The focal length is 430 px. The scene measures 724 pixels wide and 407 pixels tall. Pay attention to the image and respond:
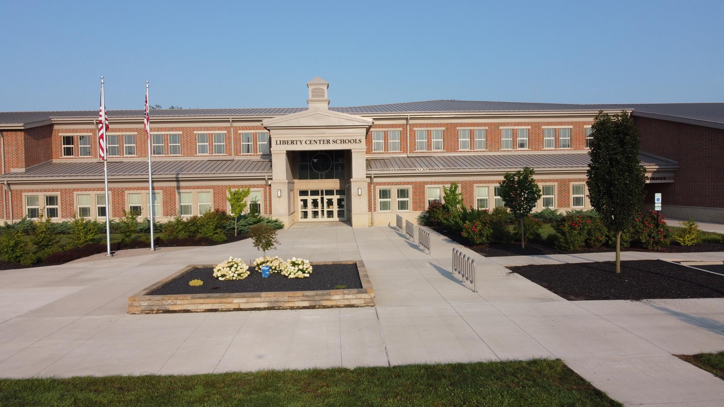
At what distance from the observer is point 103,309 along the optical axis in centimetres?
1025

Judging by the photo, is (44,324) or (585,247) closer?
(44,324)

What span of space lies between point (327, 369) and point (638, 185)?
417 inches

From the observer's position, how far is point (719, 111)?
104 ft

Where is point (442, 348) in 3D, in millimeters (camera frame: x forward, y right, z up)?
(7367, 1375, -2467)

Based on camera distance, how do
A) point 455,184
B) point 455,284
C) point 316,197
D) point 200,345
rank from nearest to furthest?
point 200,345 → point 455,284 → point 455,184 → point 316,197

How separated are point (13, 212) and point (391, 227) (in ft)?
81.3

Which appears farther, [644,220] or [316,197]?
[316,197]

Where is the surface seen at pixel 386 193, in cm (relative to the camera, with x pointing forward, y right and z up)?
(2969, 166, 72)

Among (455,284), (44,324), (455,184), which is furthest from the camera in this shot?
(455,184)

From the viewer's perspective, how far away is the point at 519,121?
109 feet

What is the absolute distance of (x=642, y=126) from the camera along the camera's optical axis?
1268 inches

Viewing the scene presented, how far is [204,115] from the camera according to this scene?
1296 inches

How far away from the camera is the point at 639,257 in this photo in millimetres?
15141

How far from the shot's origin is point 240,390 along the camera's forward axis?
5824 millimetres

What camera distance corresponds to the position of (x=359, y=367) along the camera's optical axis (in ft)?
21.5

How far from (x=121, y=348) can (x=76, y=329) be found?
1978 mm

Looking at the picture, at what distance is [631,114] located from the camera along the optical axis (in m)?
32.8

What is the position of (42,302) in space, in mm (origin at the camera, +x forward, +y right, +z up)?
(11031, -8151, -2535)

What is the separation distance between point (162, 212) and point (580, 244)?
979 inches

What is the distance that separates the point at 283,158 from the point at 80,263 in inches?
544

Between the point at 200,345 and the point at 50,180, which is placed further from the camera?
the point at 50,180

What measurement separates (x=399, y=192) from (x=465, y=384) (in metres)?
24.1
